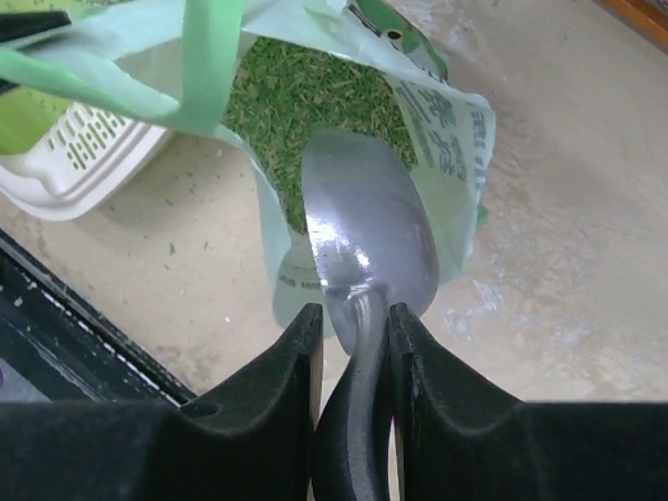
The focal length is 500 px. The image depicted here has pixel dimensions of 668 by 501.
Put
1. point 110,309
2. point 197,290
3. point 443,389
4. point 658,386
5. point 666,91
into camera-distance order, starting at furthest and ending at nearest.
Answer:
point 110,309 > point 197,290 > point 658,386 > point 666,91 > point 443,389

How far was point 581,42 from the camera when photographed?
0.38m

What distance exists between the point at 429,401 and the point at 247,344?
18.00 inches

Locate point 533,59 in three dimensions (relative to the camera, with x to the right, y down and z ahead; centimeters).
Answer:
(15.8, -15.2, 39.0)

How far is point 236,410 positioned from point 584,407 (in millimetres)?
52

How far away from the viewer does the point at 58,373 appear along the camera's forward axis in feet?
1.92

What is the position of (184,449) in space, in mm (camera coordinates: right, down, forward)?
(-13, 17, 44)

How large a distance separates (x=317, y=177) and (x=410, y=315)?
62 mm

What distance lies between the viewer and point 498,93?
0.40 m

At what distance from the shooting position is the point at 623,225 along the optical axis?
393 mm

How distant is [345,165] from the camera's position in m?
0.17

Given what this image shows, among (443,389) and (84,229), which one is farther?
(84,229)

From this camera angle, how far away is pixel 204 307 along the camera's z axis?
0.52 m

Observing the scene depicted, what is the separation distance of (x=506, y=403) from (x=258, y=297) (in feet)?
1.44

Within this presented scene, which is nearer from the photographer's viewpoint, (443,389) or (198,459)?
(198,459)

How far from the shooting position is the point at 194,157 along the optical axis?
491 mm

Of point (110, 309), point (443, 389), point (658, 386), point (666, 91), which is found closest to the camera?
point (443, 389)

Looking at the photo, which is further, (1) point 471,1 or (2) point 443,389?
(1) point 471,1

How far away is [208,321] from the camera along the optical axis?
522mm

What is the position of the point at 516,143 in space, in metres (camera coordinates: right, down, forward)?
(0.150, -0.088, 0.405)

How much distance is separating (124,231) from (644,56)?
49.7cm

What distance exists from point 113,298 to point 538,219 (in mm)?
439

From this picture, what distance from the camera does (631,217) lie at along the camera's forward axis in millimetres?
390
